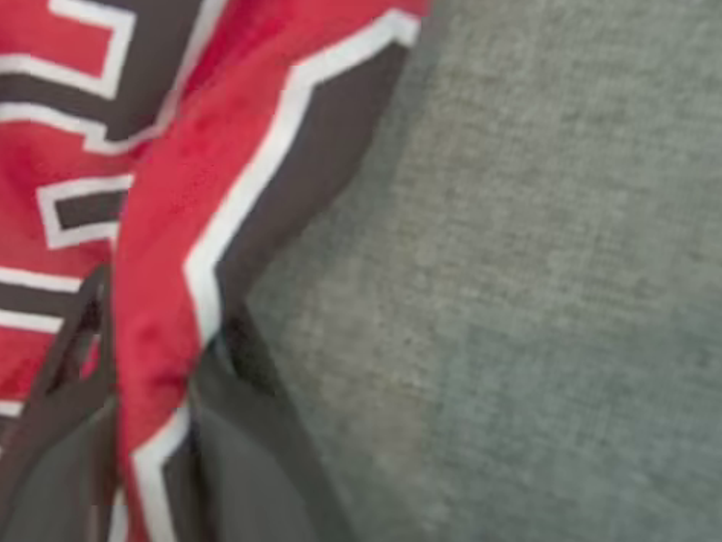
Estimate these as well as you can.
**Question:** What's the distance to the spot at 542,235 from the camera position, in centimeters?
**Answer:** Depth: 9.8 centimeters.

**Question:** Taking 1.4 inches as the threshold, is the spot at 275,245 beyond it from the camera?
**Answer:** yes

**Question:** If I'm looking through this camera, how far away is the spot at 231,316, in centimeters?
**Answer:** 9.0 centimeters, roughly.

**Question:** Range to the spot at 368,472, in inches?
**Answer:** Depth: 4.0 inches.

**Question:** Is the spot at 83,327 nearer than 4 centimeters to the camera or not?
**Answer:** no

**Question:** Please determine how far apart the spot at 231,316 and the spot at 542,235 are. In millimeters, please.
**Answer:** Roughly 37 millimeters.

